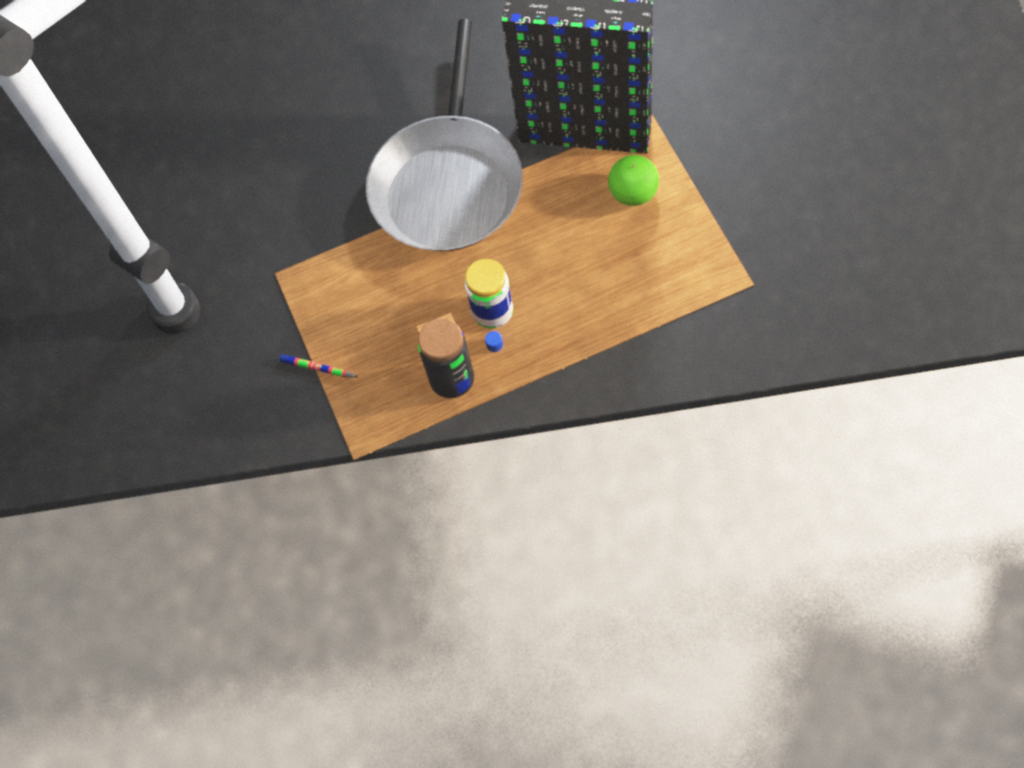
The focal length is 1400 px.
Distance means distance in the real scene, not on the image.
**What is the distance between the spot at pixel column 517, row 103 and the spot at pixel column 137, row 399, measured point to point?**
About 0.72 m.

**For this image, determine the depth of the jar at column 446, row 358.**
About 1.91 m.

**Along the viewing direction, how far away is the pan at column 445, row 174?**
About 2.18 m.

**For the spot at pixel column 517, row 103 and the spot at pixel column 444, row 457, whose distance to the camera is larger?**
The spot at pixel column 444, row 457.

